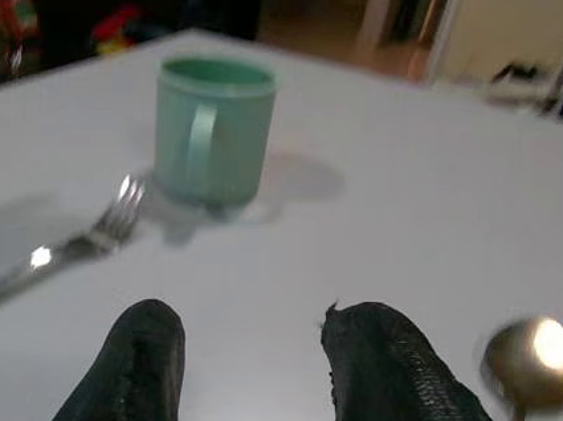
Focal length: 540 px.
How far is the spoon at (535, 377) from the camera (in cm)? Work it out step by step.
True size ≈ 5.1 cm
Edge pixels: (514, 321), (550, 414)
Apparent size = √((550 - 514)² + (414 - 321)²) = 100 px
Distance = focal length × true size / apparent size = 540 × 5.1 / 100 = 27.5 cm
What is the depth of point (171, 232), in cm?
35.5
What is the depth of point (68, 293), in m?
0.30
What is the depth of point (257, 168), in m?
0.39
